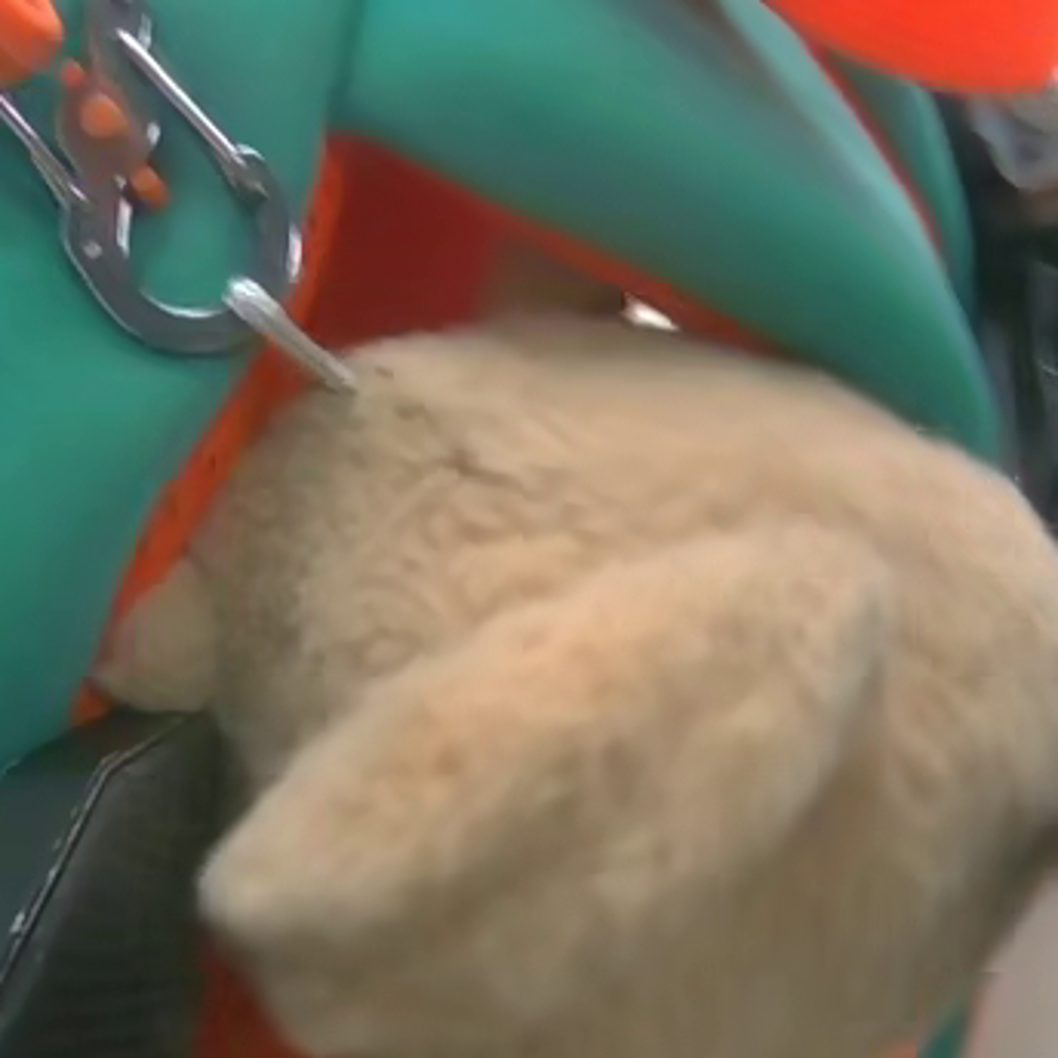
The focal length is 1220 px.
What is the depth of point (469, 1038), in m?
0.07
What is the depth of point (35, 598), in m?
0.08
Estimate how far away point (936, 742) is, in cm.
8.1
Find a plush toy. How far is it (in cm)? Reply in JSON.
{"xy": [650, 687], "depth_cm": 6.9}
